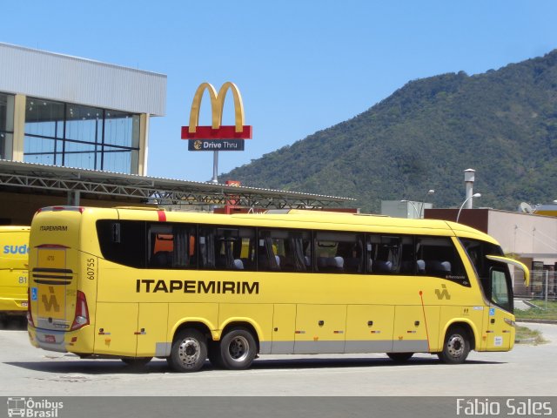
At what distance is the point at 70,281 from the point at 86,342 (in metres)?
1.11

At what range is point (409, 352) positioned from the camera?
21781 mm

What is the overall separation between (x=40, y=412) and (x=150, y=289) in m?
6.15

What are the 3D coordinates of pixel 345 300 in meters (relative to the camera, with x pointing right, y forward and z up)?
(1.37, 20.52, -1.90)

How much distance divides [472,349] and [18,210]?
24543 mm

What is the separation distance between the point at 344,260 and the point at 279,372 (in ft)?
9.73

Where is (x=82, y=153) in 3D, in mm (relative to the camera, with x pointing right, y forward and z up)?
(-8821, 44656, 2484)

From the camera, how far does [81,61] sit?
43.9 metres

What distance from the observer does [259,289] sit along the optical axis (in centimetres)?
1944

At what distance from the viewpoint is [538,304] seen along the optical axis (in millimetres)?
53062

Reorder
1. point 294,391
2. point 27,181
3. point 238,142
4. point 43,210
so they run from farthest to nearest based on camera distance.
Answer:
point 238,142 → point 27,181 → point 43,210 → point 294,391

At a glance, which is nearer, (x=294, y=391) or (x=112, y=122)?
(x=294, y=391)

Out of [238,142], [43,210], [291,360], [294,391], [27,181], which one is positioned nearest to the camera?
[294,391]

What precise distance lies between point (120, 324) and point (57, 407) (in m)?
5.18

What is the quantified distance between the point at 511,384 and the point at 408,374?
2330 mm

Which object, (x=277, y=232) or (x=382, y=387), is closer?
(x=382, y=387)

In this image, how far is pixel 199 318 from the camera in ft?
61.3

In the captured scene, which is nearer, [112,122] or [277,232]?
[277,232]

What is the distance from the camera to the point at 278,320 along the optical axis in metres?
19.7

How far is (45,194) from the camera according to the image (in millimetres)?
42656

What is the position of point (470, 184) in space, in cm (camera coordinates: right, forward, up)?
(1374, 7112, 178)

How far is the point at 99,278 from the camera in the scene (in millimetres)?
17406

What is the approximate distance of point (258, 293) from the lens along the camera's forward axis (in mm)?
19422
